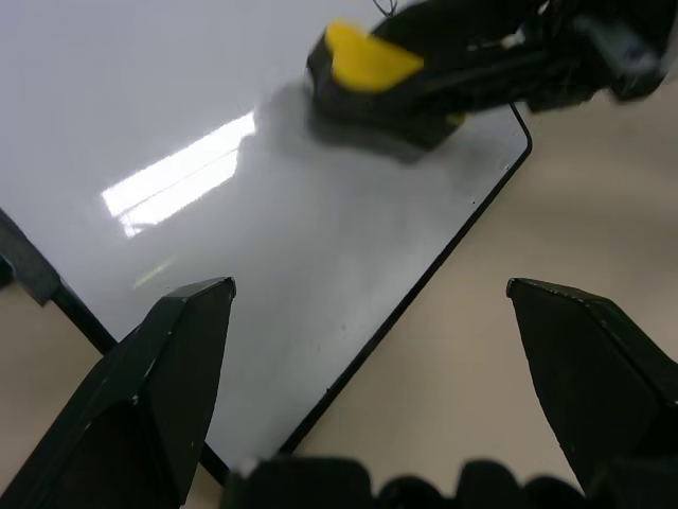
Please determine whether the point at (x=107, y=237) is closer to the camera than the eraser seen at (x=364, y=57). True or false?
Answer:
True.
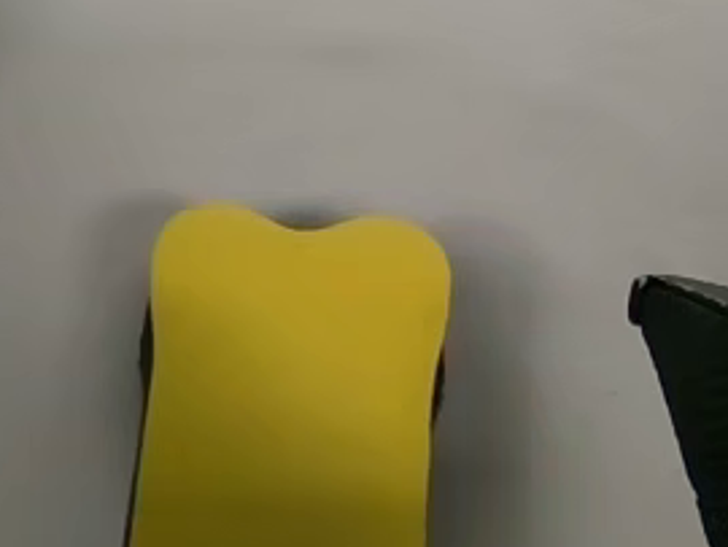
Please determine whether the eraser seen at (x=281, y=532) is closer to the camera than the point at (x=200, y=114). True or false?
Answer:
True.
